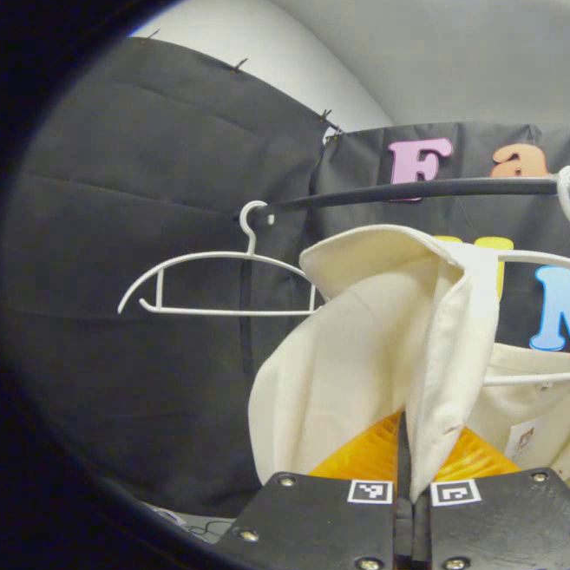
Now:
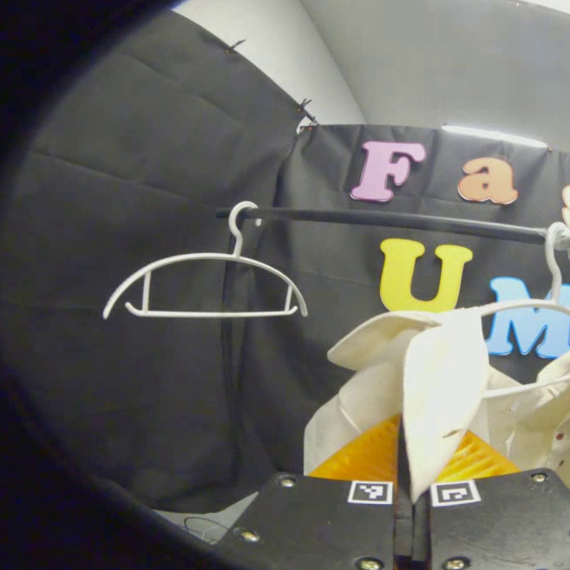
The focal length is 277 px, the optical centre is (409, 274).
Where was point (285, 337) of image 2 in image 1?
hidden
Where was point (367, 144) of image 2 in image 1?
[393, 145]
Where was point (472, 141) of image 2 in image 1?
[498, 130]
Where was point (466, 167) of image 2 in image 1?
[496, 156]
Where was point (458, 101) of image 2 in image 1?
[481, 96]
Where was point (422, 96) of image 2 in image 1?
[445, 96]
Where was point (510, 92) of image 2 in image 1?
[530, 80]
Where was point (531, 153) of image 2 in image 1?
[560, 135]
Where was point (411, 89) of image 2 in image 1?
[433, 91]
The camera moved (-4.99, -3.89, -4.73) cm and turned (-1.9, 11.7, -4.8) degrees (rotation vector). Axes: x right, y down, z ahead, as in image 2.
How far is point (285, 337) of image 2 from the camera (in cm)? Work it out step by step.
In image 1: hidden, so can't triangulate
Depth ≈ 93.2 cm
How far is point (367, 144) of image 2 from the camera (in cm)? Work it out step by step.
In image 1: (393, 145)
Lens distortion: too large to triangulate
Depth ≈ 109.9 cm
